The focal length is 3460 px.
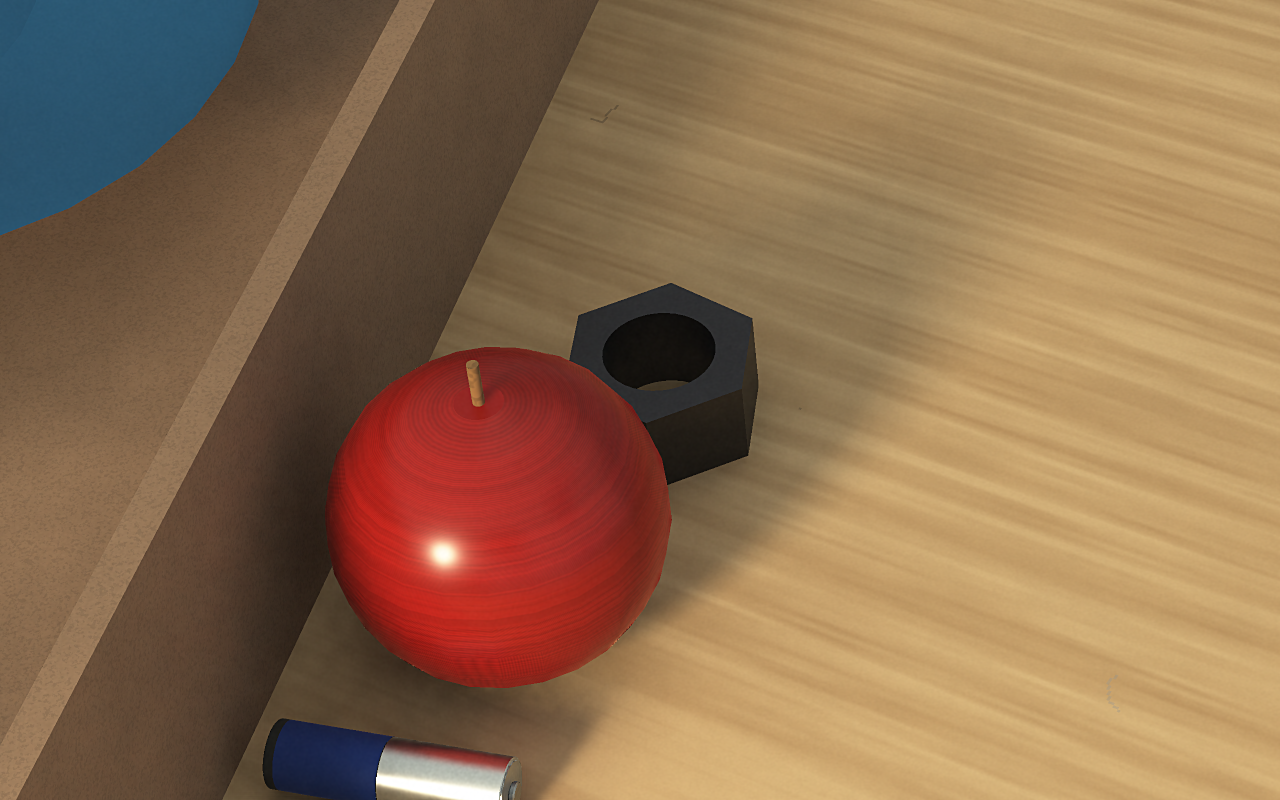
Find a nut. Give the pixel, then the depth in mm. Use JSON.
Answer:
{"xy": [677, 351], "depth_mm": 763}

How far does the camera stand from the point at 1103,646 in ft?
2.301

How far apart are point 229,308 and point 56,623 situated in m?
0.100

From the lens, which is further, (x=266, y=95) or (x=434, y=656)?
(x=266, y=95)

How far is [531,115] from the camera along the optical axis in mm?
832

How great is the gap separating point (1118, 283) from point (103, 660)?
26.6 cm

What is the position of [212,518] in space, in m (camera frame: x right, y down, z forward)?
(-0.083, 0.023, 0.669)

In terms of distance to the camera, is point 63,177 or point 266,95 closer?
point 63,177

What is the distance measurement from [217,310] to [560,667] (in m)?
0.156

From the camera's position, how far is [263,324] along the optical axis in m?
0.683

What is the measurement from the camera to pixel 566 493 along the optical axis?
0.668 m

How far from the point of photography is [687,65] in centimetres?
85.1

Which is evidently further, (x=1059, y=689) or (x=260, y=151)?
(x=260, y=151)

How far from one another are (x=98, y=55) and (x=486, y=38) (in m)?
0.093

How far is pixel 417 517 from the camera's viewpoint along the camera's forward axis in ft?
2.190

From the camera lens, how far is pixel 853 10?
0.861 m

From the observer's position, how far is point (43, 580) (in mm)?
739

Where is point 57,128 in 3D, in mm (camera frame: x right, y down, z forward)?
(-133, -62, 786)
